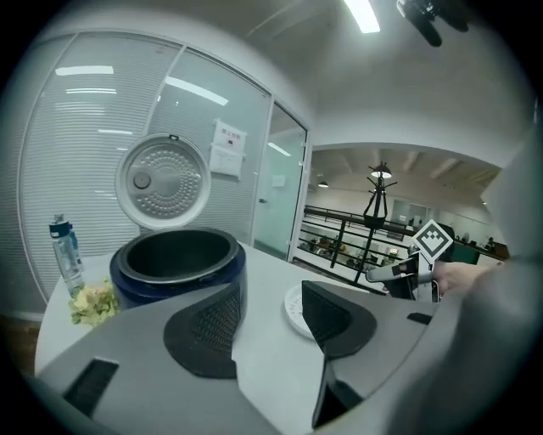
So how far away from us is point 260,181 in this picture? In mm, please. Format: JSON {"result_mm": 1422}
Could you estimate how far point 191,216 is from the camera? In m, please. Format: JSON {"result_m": 0.358}
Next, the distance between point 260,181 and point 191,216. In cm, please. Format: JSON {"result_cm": 114.8}
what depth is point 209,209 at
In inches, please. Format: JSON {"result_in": 42.5}
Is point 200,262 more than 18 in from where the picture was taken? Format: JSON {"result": false}
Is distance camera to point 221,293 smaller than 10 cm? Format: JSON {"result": true}
